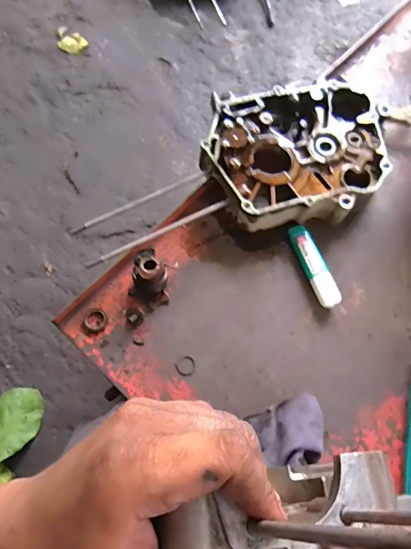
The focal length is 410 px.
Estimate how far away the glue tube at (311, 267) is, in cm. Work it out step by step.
Edges: (294, 226), (334, 306)
Actual size ≈ 10.6 cm
Size in the image = √((334 − 294)² + (306 − 226)²) = 89 px
Distance = focal length × actual size / size in the image = 410 × 10.6 / 89 = 48.8 cm
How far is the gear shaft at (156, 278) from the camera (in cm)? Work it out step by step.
Edges: (153, 248), (140, 301)
Actual size ≈ 6.1 cm
Size in the image = √((153 − 140)² + (301 − 248)²) = 55 px
Distance = focal length × actual size / size in the image = 410 × 6.1 / 55 = 45.5 cm
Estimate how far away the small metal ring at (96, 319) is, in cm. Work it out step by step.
Edges: (82, 322), (107, 322)
Actual size ≈ 2.8 cm
Size in the image = 107 − 82 = 25 px
Distance = focal length × actual size / size in the image = 410 × 2.8 / 25 = 45.9 cm
